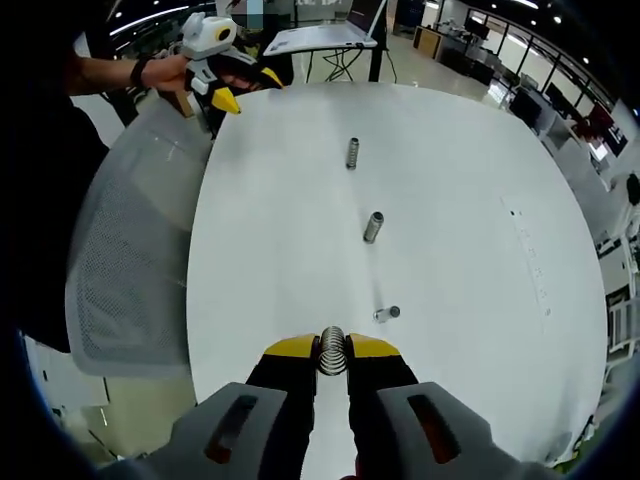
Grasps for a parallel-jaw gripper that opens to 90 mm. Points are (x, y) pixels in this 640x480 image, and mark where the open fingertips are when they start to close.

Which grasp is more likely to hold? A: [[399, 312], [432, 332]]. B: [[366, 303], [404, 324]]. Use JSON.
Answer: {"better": "B", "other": "finger_hits_object"}

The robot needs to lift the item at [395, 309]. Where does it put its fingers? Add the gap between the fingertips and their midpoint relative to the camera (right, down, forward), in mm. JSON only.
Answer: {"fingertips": [[371, 323], [399, 305]], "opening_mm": 38, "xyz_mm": [61, 75, 213]}

